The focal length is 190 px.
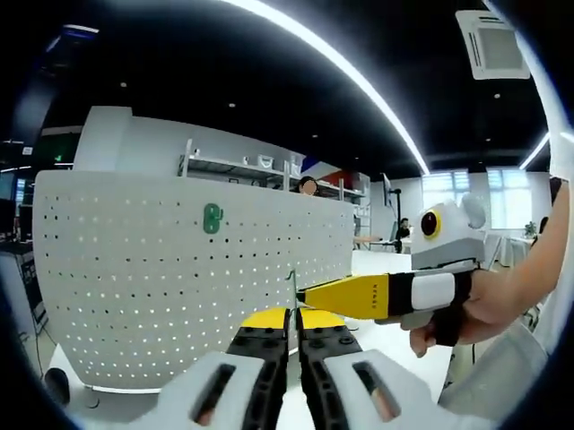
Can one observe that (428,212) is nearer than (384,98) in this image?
Yes

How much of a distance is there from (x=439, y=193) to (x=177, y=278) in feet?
20.604

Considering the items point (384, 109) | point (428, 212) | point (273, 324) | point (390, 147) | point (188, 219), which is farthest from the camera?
point (390, 147)

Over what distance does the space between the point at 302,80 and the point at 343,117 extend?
1.098 m

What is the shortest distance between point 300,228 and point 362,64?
93.77 inches

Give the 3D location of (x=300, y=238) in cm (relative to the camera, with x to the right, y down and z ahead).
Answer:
(2.3, 4.1, 38.6)

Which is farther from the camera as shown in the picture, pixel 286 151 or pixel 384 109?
pixel 286 151

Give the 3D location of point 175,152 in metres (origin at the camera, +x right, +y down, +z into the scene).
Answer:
(-1.662, -0.960, 2.287)

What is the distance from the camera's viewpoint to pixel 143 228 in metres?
0.198

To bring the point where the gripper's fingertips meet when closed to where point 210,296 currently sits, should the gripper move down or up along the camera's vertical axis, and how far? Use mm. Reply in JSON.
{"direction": "down", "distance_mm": 71}

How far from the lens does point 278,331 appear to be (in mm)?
76

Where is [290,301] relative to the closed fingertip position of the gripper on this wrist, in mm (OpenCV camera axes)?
(4, 121, 242)

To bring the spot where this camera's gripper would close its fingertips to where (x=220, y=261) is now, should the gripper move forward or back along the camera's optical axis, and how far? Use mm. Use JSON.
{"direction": "forward", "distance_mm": 149}

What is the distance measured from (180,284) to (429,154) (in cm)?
528.4

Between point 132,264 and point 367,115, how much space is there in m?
3.378

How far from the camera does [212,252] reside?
0.265 metres

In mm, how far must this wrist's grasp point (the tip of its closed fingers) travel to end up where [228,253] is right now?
183

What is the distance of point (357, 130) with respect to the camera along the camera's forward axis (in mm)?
3101

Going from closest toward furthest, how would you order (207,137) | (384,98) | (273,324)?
(273,324) < (384,98) < (207,137)

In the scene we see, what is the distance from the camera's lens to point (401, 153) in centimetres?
383.1

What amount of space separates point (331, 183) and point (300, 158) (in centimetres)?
155.5

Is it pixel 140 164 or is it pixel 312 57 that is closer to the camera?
pixel 312 57

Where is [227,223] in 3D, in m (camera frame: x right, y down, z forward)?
(-0.096, 0.008, 0.284)

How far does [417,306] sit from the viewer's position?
3.34 inches

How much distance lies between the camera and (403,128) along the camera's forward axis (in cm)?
246.4

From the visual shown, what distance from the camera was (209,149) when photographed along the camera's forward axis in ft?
8.665

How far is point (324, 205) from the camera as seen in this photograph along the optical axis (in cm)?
43.6
